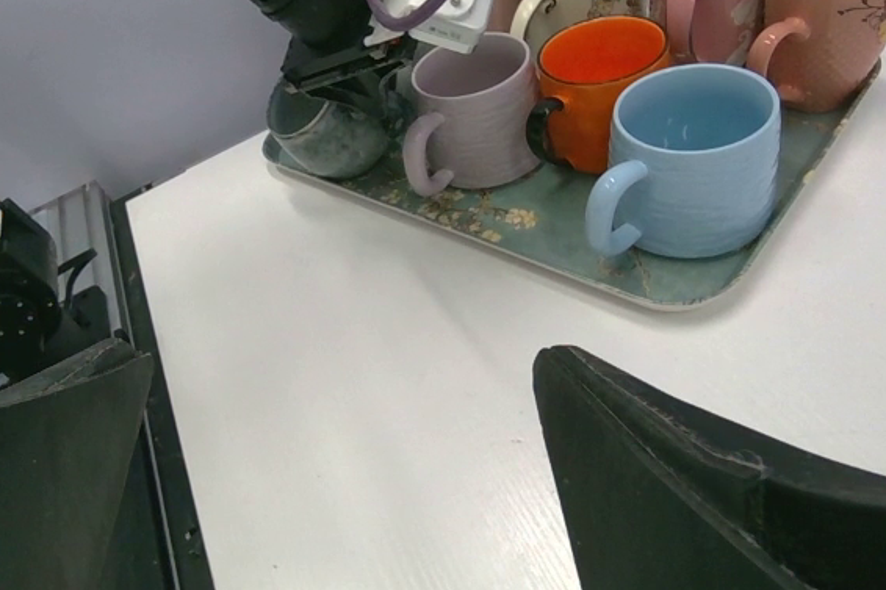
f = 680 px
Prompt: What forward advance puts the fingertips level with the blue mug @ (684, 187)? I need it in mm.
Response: Around 212 millimeters to go.

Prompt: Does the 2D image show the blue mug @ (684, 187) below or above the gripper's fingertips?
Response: In the 2D image, the blue mug @ (684, 187) is above the gripper's fingertips.

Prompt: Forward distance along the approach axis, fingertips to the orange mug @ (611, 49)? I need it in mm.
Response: About 364 millimeters along the axis.

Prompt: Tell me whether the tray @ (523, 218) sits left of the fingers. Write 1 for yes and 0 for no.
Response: 0

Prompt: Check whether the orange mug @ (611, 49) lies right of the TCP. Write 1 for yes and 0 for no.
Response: 1

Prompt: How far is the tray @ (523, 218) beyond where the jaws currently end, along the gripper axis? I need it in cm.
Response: It's 27.7 centimeters.

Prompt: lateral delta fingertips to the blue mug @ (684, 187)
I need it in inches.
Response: Roughly 7.8 inches to the right for the blue mug @ (684, 187).

